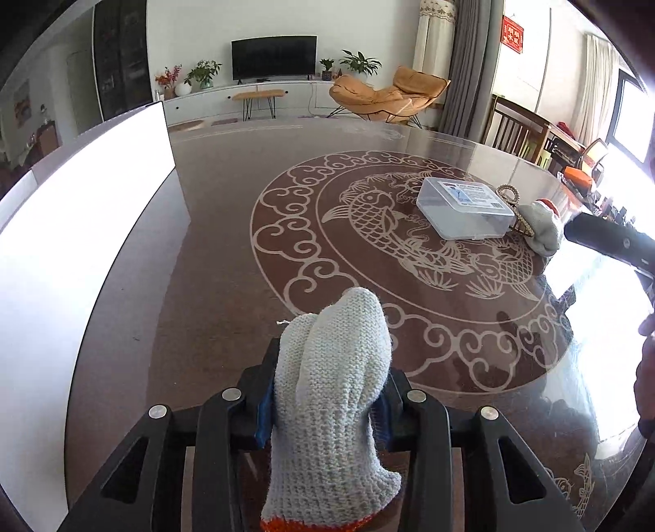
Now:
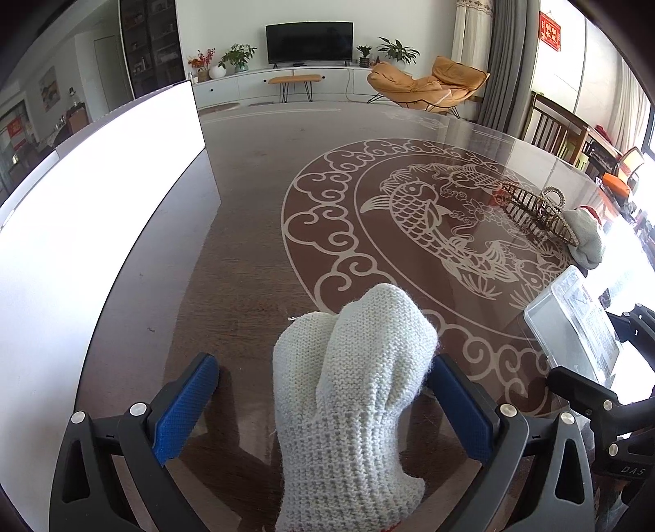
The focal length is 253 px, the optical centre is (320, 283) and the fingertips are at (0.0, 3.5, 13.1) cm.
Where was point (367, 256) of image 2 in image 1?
[329, 260]
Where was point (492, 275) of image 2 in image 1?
[448, 269]
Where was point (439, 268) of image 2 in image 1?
[396, 267]
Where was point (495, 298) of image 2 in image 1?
[452, 289]
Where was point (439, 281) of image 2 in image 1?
[397, 278]
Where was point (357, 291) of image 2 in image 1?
[324, 293]
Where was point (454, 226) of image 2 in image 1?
[410, 229]
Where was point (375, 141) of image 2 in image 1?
[335, 155]
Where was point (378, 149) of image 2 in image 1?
[338, 163]
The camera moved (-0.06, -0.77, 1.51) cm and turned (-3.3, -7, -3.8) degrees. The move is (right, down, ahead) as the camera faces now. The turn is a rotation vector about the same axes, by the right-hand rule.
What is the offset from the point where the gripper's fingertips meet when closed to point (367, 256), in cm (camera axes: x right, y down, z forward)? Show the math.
Same point in image 1: (329, 260)
Lens distortion: small
Without the rotation = (329, 260) rotated by (3.3, 7, 3.8) degrees = (362, 247)
Shift in y = 247 - 256 = -9 px, too small to triangulate
Depth by eye ~ 15.7 cm
Right of the camera = (x - centre x) * depth / focal length = (367 - 320) * 15.7 / 253 = 2.9 cm
Down from the camera = (y - centre y) * depth / focal length = (256 - 283) * 15.7 / 253 = -1.7 cm
Offset = (right, down, depth) - fingertips = (2.9, -1.7, 15.7) - (0.0, 3.5, 13.1) = (2.9, -5.2, 2.6) cm
Between the fingers? no
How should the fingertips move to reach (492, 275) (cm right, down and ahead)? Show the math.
Same point in image 1: (448, 269)
Lens distortion: significant, but it mostly cancels in the depth
Without the rotation = (448, 269) rotated by (3.3, 7, 3.8) degrees = (491, 263)
Shift in y = 263 - 275 = -12 px
Pixels from centre = 263 - 283 = -20 px
Depth = (focal length * move down - pixels from centre * move ahead) / shift = (253 * (-0.77) - (-20) * 1.51) / (-12) = (-194.81 - (-30.2)) / (-12) = -164.61 / (-12) = 13.7 cm
Right of the camera ~ 11.2 cm
Down from the camera ~ -0.6 cm
Offset = (right, down, depth) - fingertips = (11.2, -0.6, 13.7) - (0.0, 3.5, 13.1) = (11.2, -4.1, 0.6) cm
Between the fingers? no
